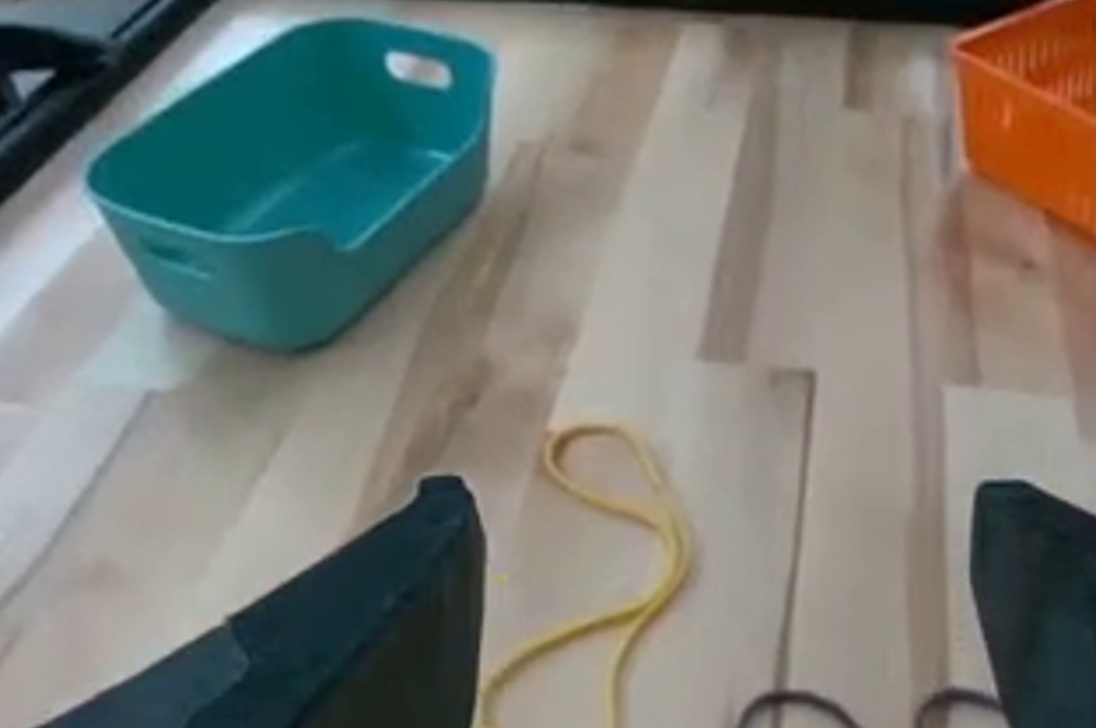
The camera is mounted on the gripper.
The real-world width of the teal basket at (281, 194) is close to 16.5 centimetres.
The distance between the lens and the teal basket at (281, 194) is 49.3 centimetres.
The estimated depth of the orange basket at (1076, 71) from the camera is 51.9 centimetres.
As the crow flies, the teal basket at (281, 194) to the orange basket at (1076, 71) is 36.2 centimetres.
